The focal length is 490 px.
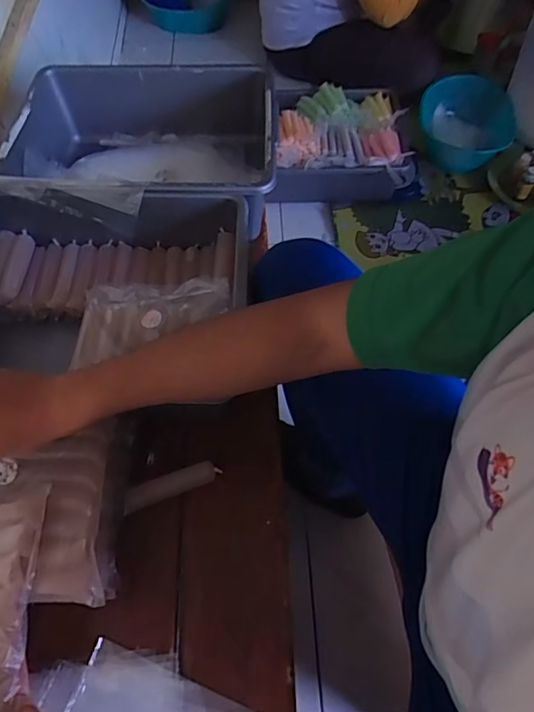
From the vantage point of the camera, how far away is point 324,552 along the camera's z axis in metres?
0.83

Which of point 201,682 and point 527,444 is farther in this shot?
point 201,682

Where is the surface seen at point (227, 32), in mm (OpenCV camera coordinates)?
(-132, -1081, 1653)

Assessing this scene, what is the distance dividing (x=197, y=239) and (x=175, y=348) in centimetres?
31.8

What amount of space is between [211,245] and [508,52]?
1.41 metres

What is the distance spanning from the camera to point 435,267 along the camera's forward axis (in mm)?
353

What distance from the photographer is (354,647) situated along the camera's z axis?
30.15 inches

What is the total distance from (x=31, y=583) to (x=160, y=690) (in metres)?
0.16

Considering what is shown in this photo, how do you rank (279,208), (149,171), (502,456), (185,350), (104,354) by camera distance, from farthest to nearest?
(279,208) → (149,171) → (104,354) → (185,350) → (502,456)

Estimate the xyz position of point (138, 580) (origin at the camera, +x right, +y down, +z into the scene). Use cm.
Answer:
(-13.8, 24.0, 52.8)

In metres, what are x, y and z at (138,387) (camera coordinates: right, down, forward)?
(-0.114, 0.027, 0.436)

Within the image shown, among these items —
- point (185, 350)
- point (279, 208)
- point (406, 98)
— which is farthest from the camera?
point (406, 98)

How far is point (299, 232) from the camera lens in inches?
46.63

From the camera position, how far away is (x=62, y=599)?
18.01 inches

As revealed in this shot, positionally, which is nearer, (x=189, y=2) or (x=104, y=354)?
(x=104, y=354)

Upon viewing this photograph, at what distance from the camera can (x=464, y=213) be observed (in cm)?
120.7

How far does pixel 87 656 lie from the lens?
1.627 ft

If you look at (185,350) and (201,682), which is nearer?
(185,350)

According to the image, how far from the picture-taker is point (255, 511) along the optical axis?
1.867 feet

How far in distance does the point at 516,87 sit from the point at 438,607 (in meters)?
1.37

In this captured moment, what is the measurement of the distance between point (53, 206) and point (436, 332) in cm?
53.4

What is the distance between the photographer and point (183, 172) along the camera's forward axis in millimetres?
813

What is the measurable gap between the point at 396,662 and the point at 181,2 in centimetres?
180.4
